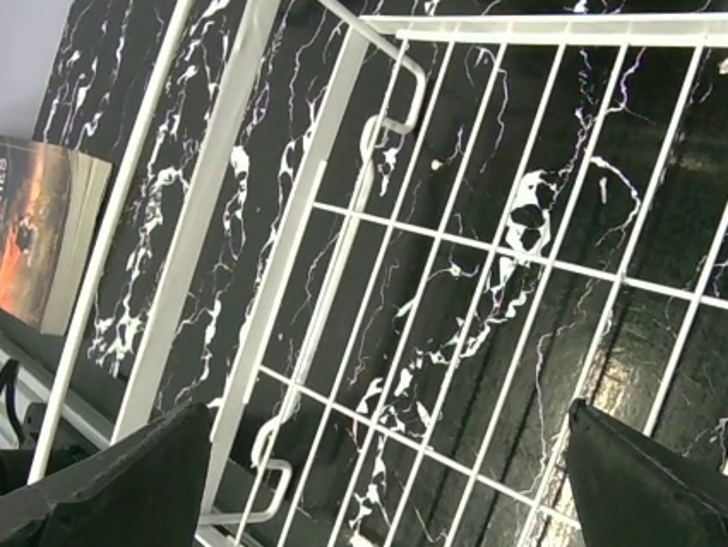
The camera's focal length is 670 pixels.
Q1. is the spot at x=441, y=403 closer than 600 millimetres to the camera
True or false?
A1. True

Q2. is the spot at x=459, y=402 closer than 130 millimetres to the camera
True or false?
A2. False

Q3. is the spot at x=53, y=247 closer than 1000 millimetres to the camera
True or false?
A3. True

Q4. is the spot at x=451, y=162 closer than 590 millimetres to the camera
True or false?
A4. True

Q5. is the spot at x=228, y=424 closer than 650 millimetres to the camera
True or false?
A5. True

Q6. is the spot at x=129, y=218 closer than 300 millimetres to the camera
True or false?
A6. False

